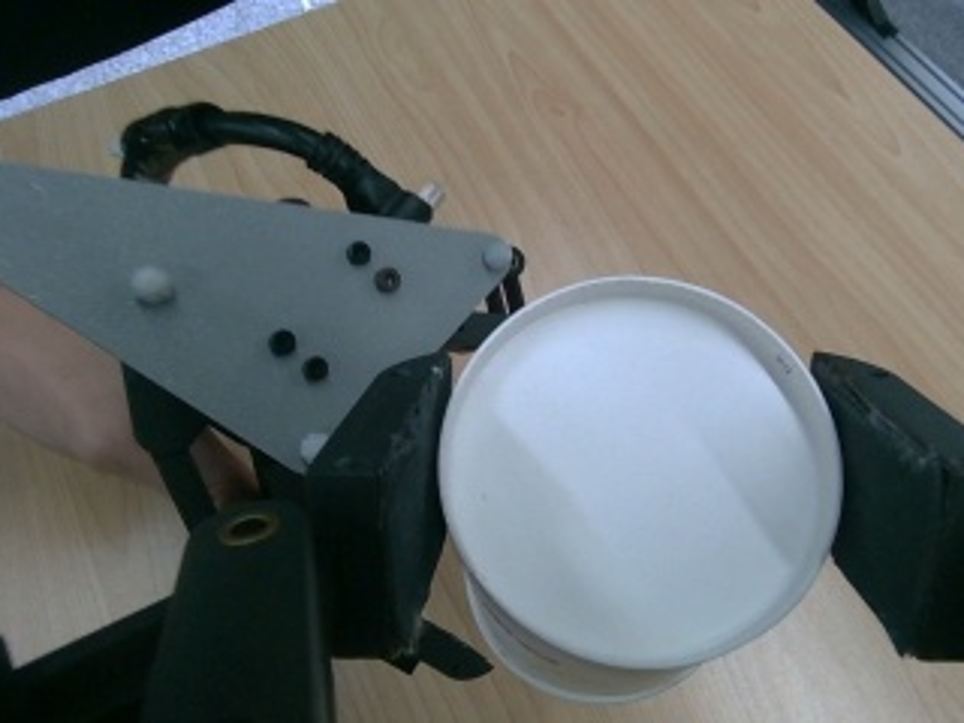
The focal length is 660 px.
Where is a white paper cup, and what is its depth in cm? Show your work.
Position in the image: (640, 480)
Edge pixels: (544, 299), (722, 655)
Size in pixels = sqrt((722 - 544)^2 + (655 - 299)^2) = 398 px
Real size: about 5.0 cm
Depth = focal length * real size / size in pixels = 660 * 5.0 / 398 = 8.3 cm
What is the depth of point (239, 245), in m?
0.10
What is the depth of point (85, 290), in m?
0.09
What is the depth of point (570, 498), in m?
0.08
